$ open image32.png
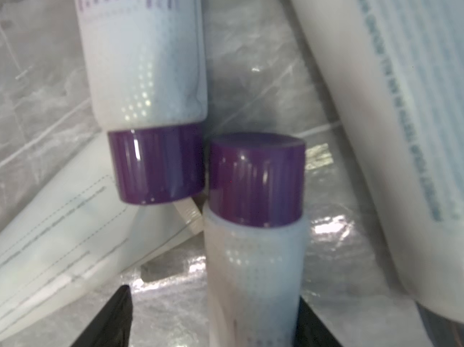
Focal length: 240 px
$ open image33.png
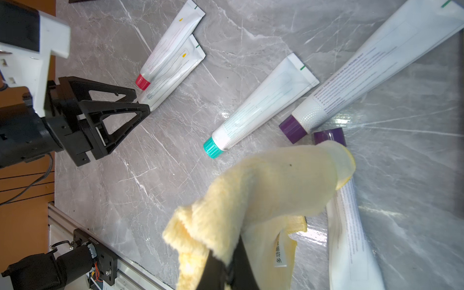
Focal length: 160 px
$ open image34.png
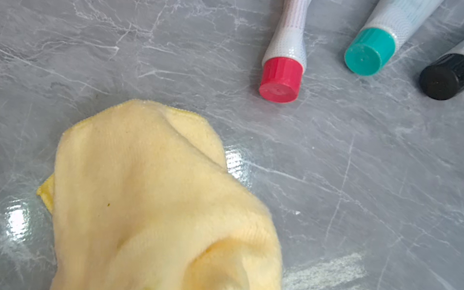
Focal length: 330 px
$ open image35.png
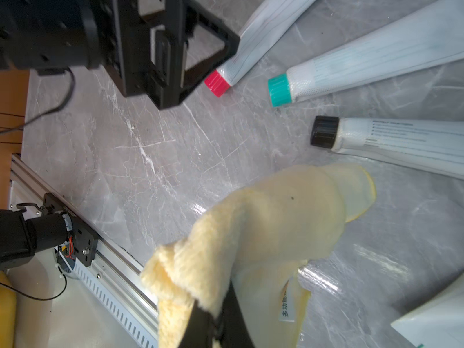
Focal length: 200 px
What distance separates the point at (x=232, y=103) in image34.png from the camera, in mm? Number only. 255
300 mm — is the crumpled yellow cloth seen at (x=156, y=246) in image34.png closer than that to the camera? yes
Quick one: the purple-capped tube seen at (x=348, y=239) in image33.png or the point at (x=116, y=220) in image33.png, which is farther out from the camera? point at (x=116, y=220) in image33.png
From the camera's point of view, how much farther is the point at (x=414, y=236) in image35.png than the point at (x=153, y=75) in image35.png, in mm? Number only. 45
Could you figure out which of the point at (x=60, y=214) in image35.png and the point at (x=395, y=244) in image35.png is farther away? point at (x=60, y=214) in image35.png
